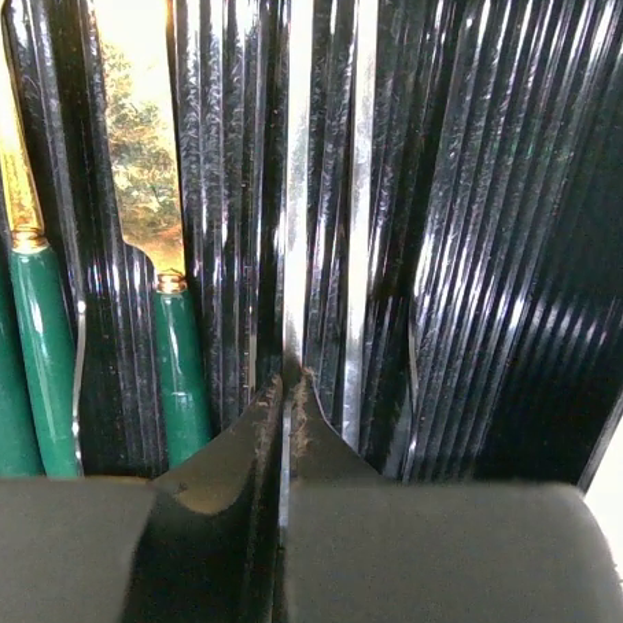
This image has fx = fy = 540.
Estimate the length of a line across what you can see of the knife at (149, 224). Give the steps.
Physical size ≈ 1.6 cm
Edges: (120, 228), (182, 221)
Apparent size = √((182 − 120)² + (228 − 221)²) = 62 px
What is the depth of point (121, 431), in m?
0.165
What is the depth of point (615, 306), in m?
0.126
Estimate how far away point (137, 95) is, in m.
0.121
